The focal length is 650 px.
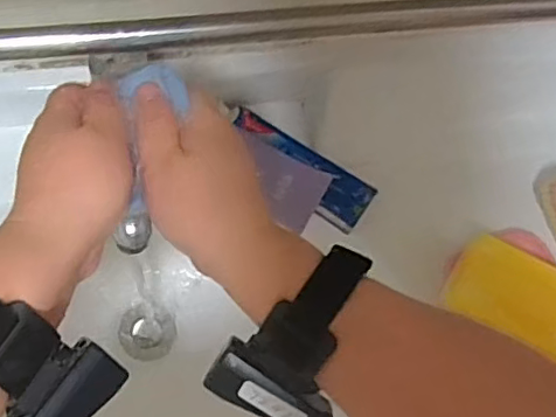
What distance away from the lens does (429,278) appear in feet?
2.04

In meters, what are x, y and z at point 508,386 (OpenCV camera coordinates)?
(0.096, 0.077, 0.296)

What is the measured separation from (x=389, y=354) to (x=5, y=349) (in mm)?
172

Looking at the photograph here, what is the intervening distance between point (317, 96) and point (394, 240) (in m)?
0.15

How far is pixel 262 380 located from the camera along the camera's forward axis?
354 millimetres

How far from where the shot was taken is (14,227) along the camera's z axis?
293mm

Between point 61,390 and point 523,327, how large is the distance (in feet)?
1.32

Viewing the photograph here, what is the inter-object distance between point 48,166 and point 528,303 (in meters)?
0.42

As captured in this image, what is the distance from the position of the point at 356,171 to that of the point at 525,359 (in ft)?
1.09

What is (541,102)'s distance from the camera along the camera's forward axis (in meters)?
0.68

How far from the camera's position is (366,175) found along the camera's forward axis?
0.62 m

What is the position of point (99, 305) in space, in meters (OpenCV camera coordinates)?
(-0.192, 0.104, 0.673)

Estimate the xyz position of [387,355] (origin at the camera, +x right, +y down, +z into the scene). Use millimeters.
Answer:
(48, 68, 308)

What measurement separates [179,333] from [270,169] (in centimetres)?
21.8

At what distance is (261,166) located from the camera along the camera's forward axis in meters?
0.59

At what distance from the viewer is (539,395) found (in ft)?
0.97

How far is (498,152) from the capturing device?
65.3 cm

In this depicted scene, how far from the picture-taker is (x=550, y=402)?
0.29 meters
